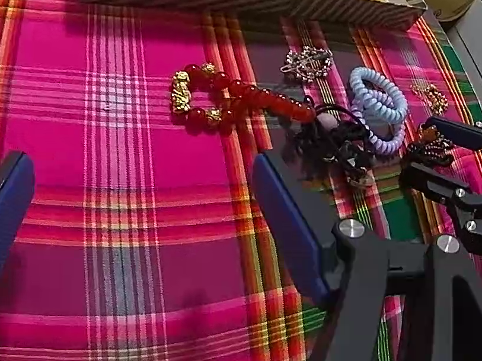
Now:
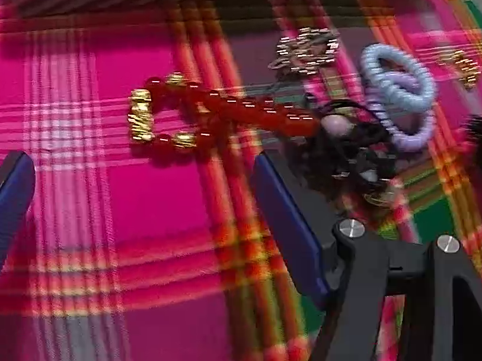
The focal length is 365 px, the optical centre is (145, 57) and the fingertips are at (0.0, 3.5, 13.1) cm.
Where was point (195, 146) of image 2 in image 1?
[221, 120]
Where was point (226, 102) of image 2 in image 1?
[247, 90]
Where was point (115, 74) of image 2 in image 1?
[158, 58]
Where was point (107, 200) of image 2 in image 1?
[150, 155]
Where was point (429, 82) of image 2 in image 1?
[403, 104]
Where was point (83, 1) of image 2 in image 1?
out of view
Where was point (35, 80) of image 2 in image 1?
[94, 53]
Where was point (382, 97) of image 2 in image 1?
[364, 108]
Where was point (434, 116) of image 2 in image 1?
[405, 130]
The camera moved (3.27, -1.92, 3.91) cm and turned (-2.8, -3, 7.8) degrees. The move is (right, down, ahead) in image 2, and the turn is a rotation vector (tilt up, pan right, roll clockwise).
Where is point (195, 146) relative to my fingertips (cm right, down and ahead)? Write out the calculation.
Same point in image 1: (221, 120)
Lens distortion: small
With the camera's turn undone = (221, 120) rotated by (2.8, 3, -7.8) degrees = (247, 90)
Disparity in y = 90 - 146 = -56 px
Pixels from centre = 90 - 57 = 33 px
Depth = (focal length · move down - pixels from centre · move ahead) / disparity = (365 · (-1.92) - 33 · 3.91) / (-56) = (-700.8 - 129.03) / (-56) = -829.83 / (-56) = 14.8 cm
Right of the camera = (x - centre x) · depth / focal length = (195 - 145) · 14.8 / 365 = 2.0 cm
Down from the camera = (y - centre y) · depth / focal length = (146 - 57) · 14.8 / 365 = 3.6 cm
Offset = (right, down, depth) - fingertips = (2.0, 3.6, 14.8) - (0.0, 3.5, 13.1) = (2.0, 0.1, 1.7) cm
Is that point where the fingertips would close? no
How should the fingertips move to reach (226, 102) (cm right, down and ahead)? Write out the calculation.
Same point in image 1: (247, 90)
Lens distortion: small
With the camera's turn undone = (247, 90) rotated by (2.8, 3, -7.8) degrees = (270, 57)
Disparity in y = 57 - 102 = -45 px
Pixels from centre = 57 - 57 = 0 px
Depth = (focal length · move down - pixels from centre · move ahead) / disparity = (365 · (-1.92) - 0 · 3.91) / (-45) = (-700.8 - 0) / (-45) = -700.8 / (-45) = 15.6 cm
Right of the camera = (x - centre x) · depth / focal length = (226 - 145) · 15.6 / 365 = 3.5 cm
Down from the camera = (y - centre y) · depth / focal length = (102 - 57) · 15.6 / 365 = 1.9 cm
Offset = (right, down, depth) - fingertips = (3.5, 1.9, 15.6) - (0.0, 3.5, 13.1) = (3.5, -1.6, 2.5) cm
Is that point where the fingertips would close? no
